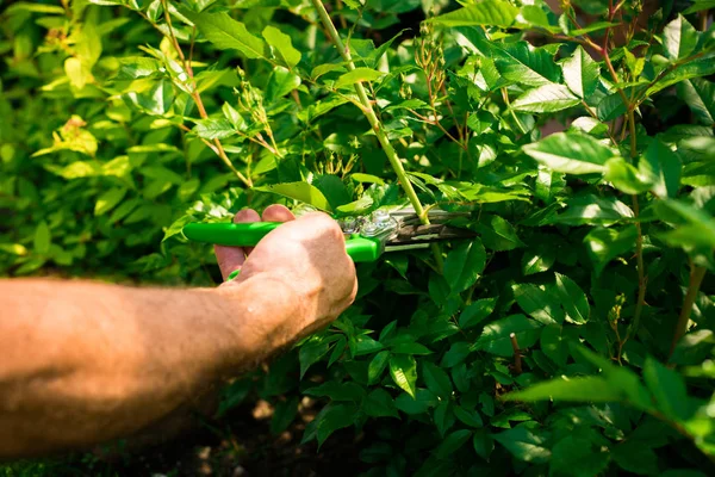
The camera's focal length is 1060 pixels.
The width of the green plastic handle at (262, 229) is 1.9 centimetres.
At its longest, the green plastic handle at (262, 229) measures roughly 14.7 centimetres.
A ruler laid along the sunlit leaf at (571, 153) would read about 5.5 centimetres.
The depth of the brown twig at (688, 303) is 69.2 centimetres.
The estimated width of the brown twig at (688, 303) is 0.6 centimetres.
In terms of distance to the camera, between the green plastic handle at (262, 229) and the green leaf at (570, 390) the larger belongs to the green plastic handle.
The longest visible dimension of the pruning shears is 21.5 centimetres.
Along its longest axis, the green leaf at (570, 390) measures 6.0 centimetres.
